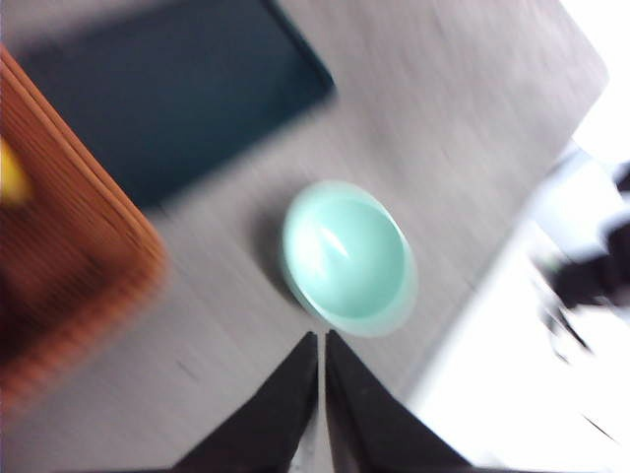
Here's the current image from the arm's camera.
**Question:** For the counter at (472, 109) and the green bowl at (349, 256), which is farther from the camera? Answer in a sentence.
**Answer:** Looking at the counter at (472, 109) and the green bowl at (349, 256), the one further back is the counter.

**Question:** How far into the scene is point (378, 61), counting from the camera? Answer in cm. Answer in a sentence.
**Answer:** In this image, the depth of point (378, 61) is roughly 55.2 centimetres.

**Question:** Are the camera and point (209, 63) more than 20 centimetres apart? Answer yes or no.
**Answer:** Yes.

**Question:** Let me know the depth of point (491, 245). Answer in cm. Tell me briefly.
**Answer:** Point (491, 245) has a depth from the camera of 54.1 centimetres.

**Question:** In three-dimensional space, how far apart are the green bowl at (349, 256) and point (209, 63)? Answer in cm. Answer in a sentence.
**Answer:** In the real scene, the green bowl at (349, 256) and point (209, 63) are separated by 23.4 centimetres, point to point.

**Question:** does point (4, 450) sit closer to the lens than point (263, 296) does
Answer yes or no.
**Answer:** Yes.

